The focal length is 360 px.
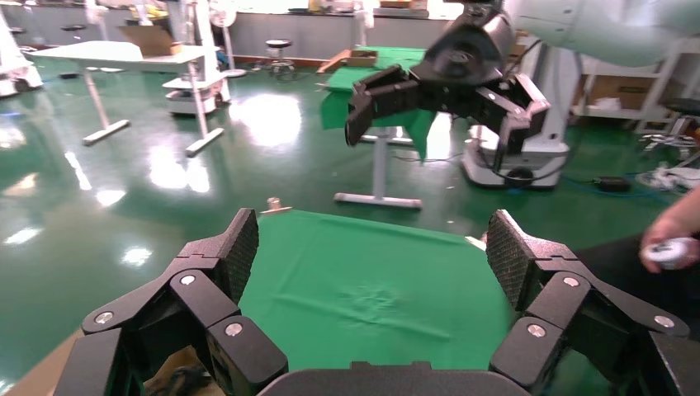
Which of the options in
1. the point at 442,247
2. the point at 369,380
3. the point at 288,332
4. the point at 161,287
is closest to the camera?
the point at 369,380

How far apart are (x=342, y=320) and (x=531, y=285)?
0.583 metres

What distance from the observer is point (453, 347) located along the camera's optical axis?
626 mm

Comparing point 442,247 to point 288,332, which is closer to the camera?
point 288,332

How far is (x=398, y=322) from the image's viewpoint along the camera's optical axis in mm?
666

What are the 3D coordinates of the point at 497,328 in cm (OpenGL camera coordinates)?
(27.1, -23.4, -66.1)

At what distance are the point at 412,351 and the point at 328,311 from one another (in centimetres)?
17.1

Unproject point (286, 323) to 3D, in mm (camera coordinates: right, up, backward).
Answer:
(-117, -223, -657)

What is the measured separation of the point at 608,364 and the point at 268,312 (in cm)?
64.0

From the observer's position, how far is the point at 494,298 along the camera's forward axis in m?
0.722

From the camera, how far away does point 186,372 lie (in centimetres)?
54.5

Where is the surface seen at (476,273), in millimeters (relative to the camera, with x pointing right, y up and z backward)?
(273, -155, -779)

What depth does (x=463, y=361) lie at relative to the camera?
602mm

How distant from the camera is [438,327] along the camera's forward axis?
0.660 metres

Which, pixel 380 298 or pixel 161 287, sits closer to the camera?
pixel 161 287

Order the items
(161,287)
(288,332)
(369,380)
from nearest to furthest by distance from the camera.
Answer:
1. (369,380)
2. (161,287)
3. (288,332)

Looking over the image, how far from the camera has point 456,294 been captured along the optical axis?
28.60 inches

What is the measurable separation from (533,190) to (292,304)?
2.273 meters

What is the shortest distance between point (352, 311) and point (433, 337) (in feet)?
0.508

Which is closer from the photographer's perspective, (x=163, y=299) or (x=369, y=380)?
(x=369, y=380)

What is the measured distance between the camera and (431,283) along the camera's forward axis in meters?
0.750

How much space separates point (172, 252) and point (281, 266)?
1464mm

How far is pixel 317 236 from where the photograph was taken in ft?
2.854
